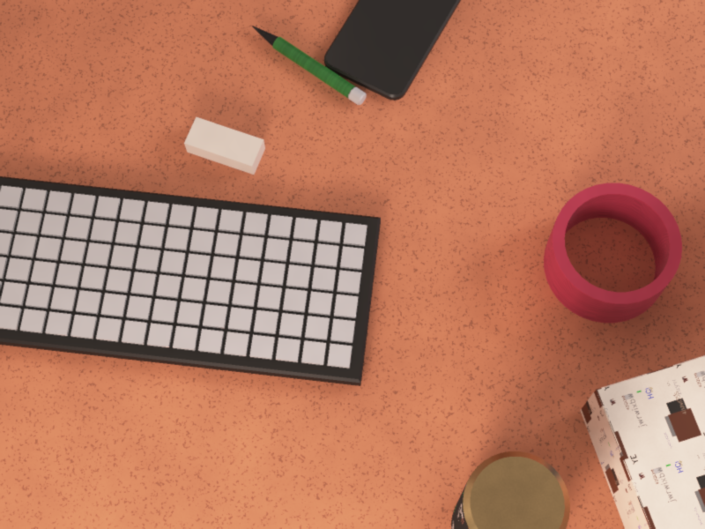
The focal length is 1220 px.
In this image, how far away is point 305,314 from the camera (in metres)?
0.901

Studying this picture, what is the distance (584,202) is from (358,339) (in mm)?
194

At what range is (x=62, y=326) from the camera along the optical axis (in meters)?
0.897

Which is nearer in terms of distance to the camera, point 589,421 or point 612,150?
point 589,421

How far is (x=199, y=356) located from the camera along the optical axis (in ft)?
2.925

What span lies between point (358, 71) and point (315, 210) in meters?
0.125

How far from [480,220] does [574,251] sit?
0.245 ft

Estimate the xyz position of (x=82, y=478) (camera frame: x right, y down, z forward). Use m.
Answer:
(-0.194, 0.154, 0.877)

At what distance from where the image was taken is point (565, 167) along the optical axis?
95.3cm

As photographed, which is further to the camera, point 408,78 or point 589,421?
point 408,78

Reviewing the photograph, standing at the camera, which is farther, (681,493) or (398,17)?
(398,17)

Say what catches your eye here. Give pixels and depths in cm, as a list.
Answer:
- keyboard [186, 280]: 90.8 cm
- block [225, 145]: 94.4 cm

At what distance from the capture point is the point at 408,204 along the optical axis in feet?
3.098

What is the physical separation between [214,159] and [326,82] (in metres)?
0.109

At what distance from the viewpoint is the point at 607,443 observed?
33.00 inches

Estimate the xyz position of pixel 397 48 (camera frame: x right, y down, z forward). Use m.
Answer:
(0.036, -0.174, 0.980)

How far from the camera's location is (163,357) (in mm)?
892

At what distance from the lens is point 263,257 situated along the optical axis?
91.6cm
